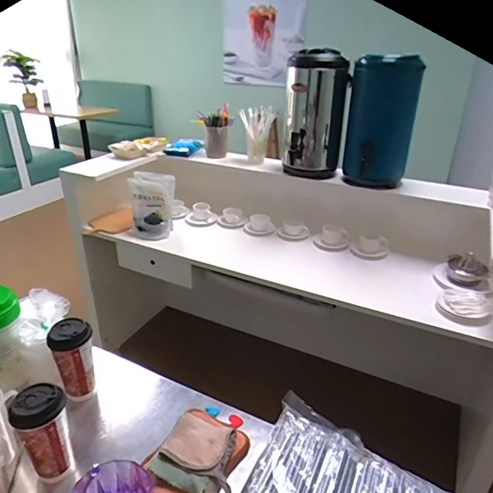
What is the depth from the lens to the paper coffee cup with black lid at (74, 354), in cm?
89.8
